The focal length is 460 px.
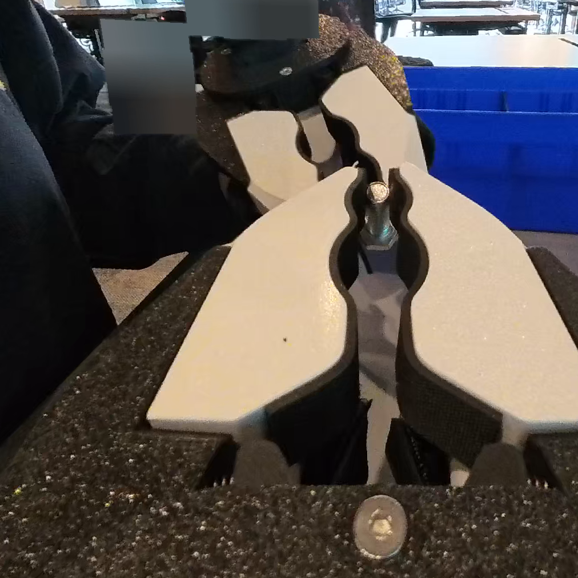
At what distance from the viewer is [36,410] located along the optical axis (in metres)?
0.270

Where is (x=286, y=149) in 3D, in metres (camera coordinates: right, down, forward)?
(0.000, -0.055, 0.174)

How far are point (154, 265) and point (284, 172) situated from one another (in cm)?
24.6

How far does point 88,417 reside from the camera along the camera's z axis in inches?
2.89

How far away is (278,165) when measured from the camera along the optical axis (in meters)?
0.171

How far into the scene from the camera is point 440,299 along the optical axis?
0.079m

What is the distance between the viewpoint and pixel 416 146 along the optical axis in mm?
159

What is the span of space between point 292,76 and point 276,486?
17.7 cm

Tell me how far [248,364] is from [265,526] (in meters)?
0.025

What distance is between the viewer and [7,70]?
328 mm

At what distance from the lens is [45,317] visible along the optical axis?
0.267 m

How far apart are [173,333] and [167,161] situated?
0.281 m

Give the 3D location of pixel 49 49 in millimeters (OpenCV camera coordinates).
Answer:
(-164, -172, 338)

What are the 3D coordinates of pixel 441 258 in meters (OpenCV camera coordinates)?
(0.031, -0.006, 0.087)

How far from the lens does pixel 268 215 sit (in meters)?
0.104

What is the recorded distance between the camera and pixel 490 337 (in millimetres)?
72
